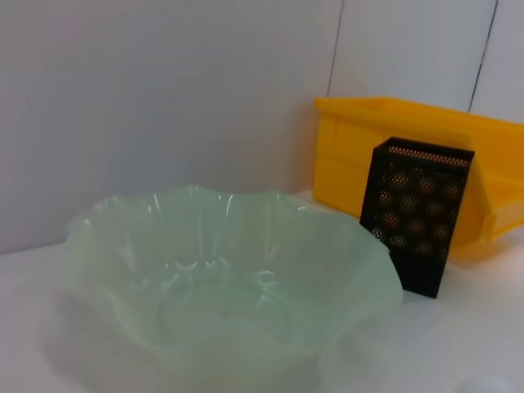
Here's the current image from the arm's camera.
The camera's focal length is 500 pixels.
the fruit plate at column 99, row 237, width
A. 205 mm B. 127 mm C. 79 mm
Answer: A. 205 mm
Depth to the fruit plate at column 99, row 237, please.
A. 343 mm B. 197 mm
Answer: A. 343 mm
